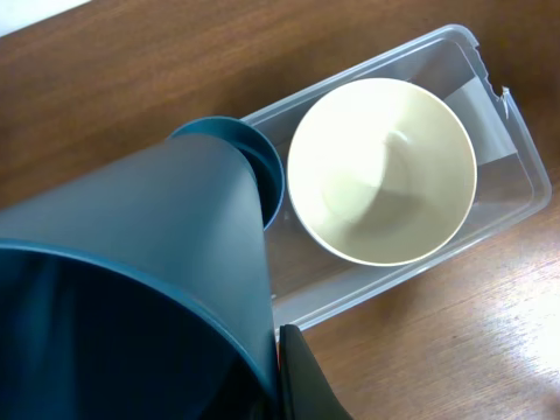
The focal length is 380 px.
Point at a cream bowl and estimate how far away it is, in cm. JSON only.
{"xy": [382, 162], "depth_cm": 39.7}
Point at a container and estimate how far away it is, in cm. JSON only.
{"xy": [321, 285], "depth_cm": 41.6}
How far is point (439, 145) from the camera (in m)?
0.359
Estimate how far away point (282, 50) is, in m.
0.438
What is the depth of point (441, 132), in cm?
35.3
